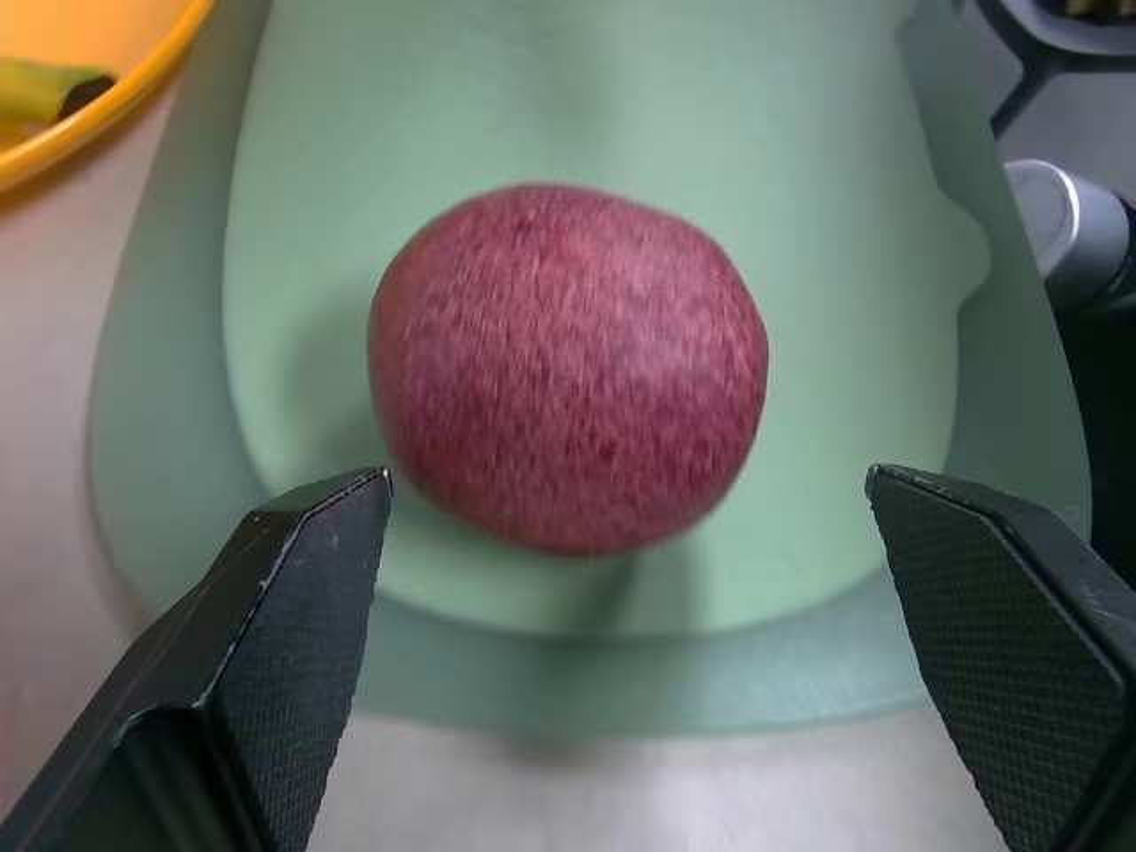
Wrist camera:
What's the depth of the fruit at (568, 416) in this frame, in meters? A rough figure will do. 0.09 m
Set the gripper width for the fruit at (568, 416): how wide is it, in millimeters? 56 mm
